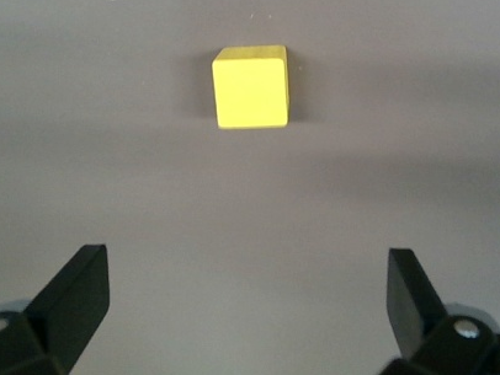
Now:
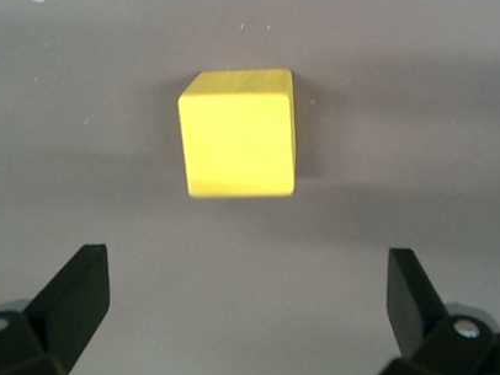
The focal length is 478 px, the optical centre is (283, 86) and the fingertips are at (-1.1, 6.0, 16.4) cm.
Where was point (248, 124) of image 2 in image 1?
[257, 79]
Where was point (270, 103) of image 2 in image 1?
[272, 64]
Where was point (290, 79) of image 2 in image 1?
[284, 51]
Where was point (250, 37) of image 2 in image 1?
[257, 24]
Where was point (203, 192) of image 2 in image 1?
[228, 125]
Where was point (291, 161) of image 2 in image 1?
[285, 104]
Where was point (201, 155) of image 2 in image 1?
[227, 100]
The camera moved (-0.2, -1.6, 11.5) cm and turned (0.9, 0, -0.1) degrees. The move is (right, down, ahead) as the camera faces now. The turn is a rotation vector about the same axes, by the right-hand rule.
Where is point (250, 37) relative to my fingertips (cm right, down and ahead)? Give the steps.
In image 1: (257, 24)
Lens distortion: small
Corrected for the turn = (257, 24) rotated by (-0.9, 0, 0.1) degrees = (257, 32)
Shift in x = 257 − 250 = 7 px, too small to triangulate
Estimated depth ≈ 24.9 cm
Right of the camera = (x − centre x) × depth ÷ focal length = (250 − 283) × 24.9 ÷ 478 = -1.7 cm
Down from the camera = (y − centre y) × depth ÷ focal length = (37 − 86) × 24.9 ÷ 478 = -2.6 cm
From the fingertips = (right, down, depth) − fingertips = (-1.7, -2.6, 24.9) − (-1.1, 6.0, 16.4) = (-0.6, -8.6, 8.5) cm
Between the fingers? no
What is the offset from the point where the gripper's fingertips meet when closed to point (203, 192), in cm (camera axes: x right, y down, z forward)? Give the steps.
In image 1: (228, 125)
Lens distortion: small
Corrected for the turn = (228, 125) rotated by (-0.9, 0, 0.1) degrees = (228, 132)
Shift in y = 132 − 192 = -60 px
Pixels from centre = 132 − 86 = 46 px
Depth = (focal length × move down − pixels from centre × move ahead) ÷ shift = (478 × (-1.6) − 46 × 11.5) ÷ (-60) = (-764.8 − 529) ÷ (-60) = -1293.8 ÷ (-60) = 21.6 cm
Right of the camera = (x − centre x) × depth ÷ focal length = (203 − 283) × 21.6 ÷ 478 = -3.6 cm
Down from the camera = (y − centre y) × depth ÷ focal length = (192 − 86) × 21.6 ÷ 478 = 4.8 cm
From the fingertips = (right, down, depth) − fingertips = (-3.6, 4.8, 21.6) − (-1.1, 6.0, 16.4) = (-2.5, -1.2, 5.2) cm
Between the fingers? no
